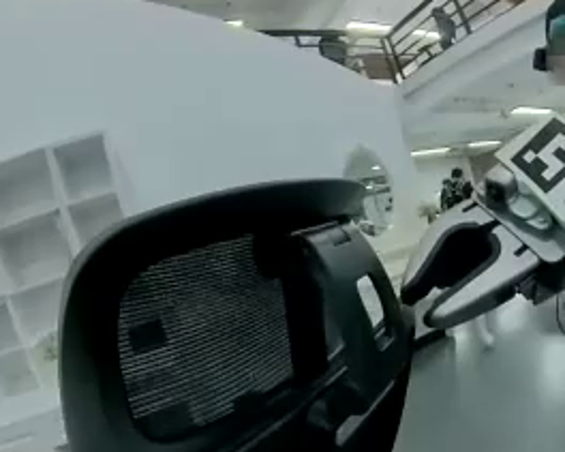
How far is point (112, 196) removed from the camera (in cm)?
152.7

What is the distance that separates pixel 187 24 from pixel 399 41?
12.984ft

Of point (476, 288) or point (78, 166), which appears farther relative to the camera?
point (78, 166)

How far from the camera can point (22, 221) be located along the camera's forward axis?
1.333 meters

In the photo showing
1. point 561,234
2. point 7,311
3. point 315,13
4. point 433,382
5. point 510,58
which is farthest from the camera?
point 315,13

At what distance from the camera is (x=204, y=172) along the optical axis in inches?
72.62

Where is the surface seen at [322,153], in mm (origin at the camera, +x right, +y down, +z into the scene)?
(265, -495, 2197)

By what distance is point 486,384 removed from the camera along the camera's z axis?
1.589 m

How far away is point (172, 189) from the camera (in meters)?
1.754

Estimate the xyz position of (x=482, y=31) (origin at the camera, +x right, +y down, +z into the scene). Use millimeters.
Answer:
(2200, -2276, 3155)

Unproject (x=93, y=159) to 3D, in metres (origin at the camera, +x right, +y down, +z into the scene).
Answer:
(-1.011, -0.388, 1.617)

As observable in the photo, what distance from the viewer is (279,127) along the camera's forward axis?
2091 millimetres

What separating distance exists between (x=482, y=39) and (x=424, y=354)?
3479mm

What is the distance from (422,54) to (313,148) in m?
3.644

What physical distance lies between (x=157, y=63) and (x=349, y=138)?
135.5cm

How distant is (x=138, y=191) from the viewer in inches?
65.94

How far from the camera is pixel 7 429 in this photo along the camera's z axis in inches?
36.08

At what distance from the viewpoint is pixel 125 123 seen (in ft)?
5.582

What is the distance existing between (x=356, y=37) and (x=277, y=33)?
1.302m

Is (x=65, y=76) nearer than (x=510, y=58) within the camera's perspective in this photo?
Yes

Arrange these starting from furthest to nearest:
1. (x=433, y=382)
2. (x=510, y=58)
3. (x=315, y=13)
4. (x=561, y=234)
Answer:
(x=315, y=13), (x=510, y=58), (x=433, y=382), (x=561, y=234)

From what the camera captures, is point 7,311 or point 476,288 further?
point 7,311

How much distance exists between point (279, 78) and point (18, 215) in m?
1.787
